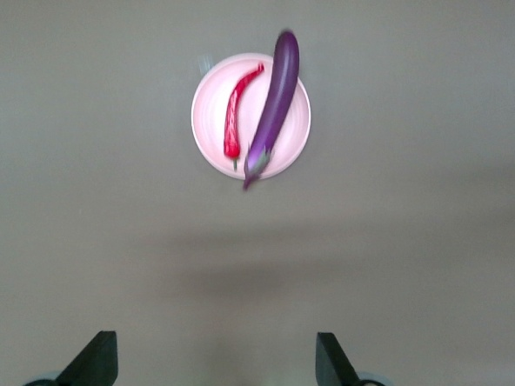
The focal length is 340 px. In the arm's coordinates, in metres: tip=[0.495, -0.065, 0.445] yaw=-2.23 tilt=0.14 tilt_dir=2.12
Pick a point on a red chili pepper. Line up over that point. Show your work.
Red chili pepper: at (231, 145)
Spot straight below the gripper: (246, 191)
Gap right in the image ≈ -0.024 m
Gap up in the image ≈ 0.081 m
Image right, in the arm's axes = (cos(yaw), sin(yaw)) = (cos(-2.23), sin(-2.23)) = (-0.612, -0.790)
Image up, in the arm's axes = (-sin(yaw), cos(yaw)) = (0.790, -0.612)
Move = gap right × image right + gap up × image up = -0.024 × (-0.612, -0.790) + 0.081 × (0.790, -0.612) = (0.079, -0.031) m
New position = tip + move = (0.495, -0.065) + (0.079, -0.031) = (0.574, -0.096) m
Length of the move = √(0.079² + (-0.031)²) = 0.085 m
Lined up before the move (within 0.02 m)? 0.085 ≥ 0.02, so no
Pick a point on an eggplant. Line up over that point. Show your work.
Eggplant: at (284, 82)
Spot straight below the gripper: (246, 191)
Gap right in the image ≈ 0.059 m
Gap up in the image ≈ 0.174 m
Image right, in the arm's axes = (cos(yaw), sin(yaw)) = (cos(-2.23), sin(-2.23)) = (-0.612, -0.790)
Image up, in the arm's axes = (-sin(yaw), cos(yaw)) = (0.790, -0.612)
Move = gap right × image right + gap up × image up = 0.059 × (-0.612, -0.790) + 0.174 × (0.790, -0.612) = (0.101, -0.153) m
New position = tip + move = (0.495, -0.065) + (0.101, -0.153) = (0.596, -0.218) m
Length of the move = √(0.101² + (-0.153)²) = 0.183 m
Lined up before the move (within 0.02 m)? 0.183 ≥ 0.02, so no
